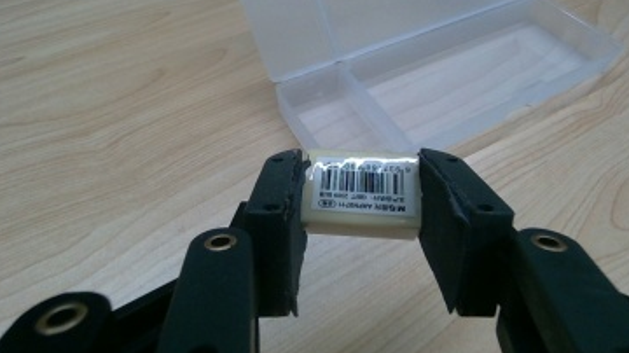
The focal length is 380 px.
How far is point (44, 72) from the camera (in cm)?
24.0
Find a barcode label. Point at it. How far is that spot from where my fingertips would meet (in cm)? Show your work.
Where the fingertips would meet: pixel (355, 184), depth: about 11.4 cm
Barcode label: pixel (366, 186), depth: about 9.2 cm
Ahead = object depth - fingertip depth = 9.2 - 11.4 = -2.2 cm
Right of the fingertips: about 0.1 cm
Down from the fingertips: about -0.1 cm
Straight-line distance = sqrt(ahead^2 + right^2 + down^2) = sqrt((-2.2)^2 + 0.1^2 + (-0.1)^2) = 2.2 cm
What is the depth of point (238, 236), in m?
0.07
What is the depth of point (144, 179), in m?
0.19
